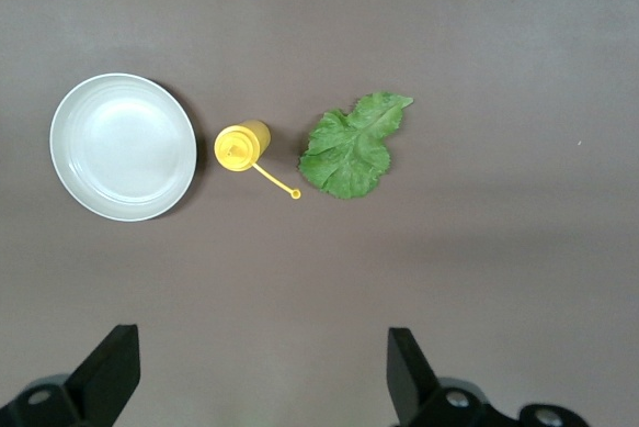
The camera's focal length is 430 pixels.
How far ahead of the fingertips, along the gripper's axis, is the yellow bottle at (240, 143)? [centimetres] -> 28.2 centimetres
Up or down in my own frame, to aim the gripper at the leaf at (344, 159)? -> up
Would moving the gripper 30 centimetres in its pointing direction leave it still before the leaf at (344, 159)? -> yes
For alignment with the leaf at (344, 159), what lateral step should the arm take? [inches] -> 3.2 inches right
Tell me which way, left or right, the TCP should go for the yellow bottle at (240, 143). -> left
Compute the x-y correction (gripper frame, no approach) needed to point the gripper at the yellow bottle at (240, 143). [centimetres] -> 4.3 centimetres left and 6.8 centimetres up
